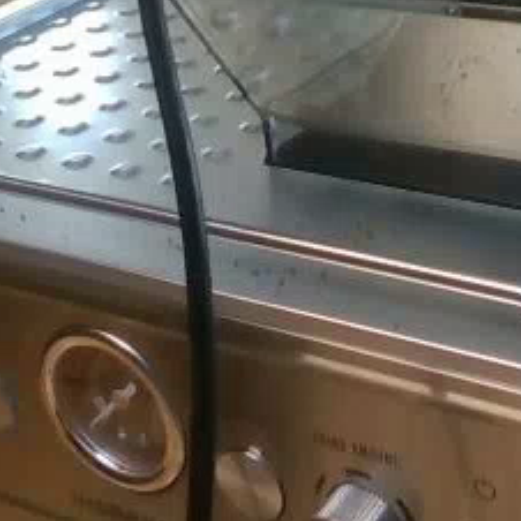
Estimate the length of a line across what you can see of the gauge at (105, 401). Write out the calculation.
Actual size ≈ 4.4 cm
Edges: (66, 334), (157, 489)
Size in the image = √((157 − 66)² + (489 − 334)²) = 180 px
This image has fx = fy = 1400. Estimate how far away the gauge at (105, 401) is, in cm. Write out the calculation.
Distance from the camera = focal length × actual size / size in the image = 1400 × 4.4 / 180 = 34.2 cm
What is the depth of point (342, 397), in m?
0.299
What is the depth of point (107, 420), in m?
0.349
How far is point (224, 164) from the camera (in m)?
0.372
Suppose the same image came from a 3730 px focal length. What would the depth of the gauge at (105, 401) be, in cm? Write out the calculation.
Distance from the camera = focal length × actual size / size in the image = 3730 × 4.4 / 180 = 91.2 cm
